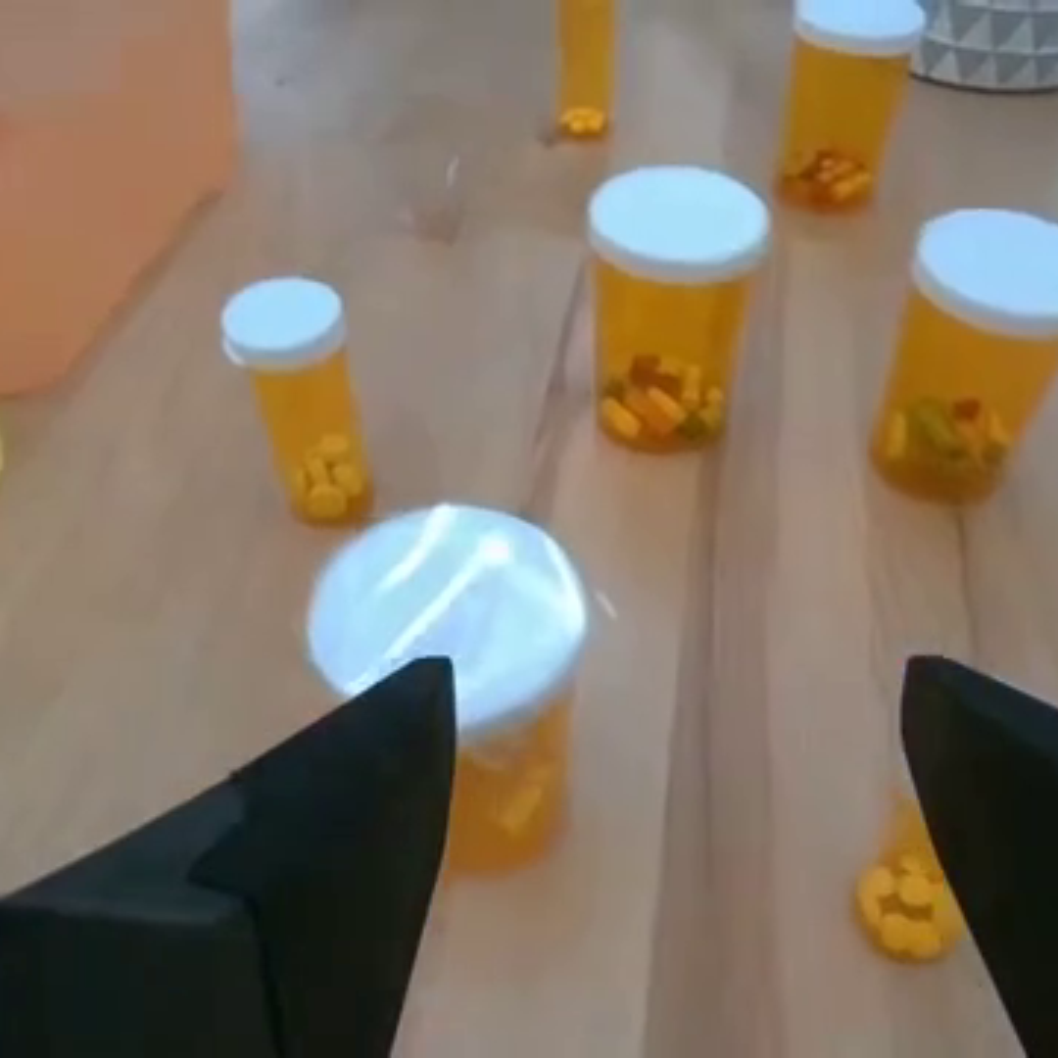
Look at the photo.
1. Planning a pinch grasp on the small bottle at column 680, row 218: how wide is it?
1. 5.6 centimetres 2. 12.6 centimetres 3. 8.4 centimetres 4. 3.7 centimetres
4
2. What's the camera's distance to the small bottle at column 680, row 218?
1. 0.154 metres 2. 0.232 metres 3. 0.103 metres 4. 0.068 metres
2
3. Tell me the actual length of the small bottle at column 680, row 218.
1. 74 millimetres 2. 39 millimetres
1
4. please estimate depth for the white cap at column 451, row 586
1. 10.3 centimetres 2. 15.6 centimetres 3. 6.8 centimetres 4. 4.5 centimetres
2
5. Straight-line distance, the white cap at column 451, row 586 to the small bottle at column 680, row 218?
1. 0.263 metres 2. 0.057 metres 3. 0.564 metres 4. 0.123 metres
4
